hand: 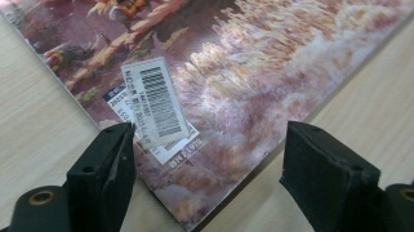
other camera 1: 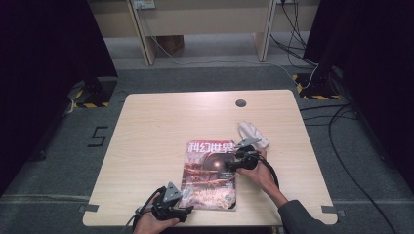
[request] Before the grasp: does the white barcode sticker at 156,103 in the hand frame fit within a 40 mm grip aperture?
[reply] Yes.
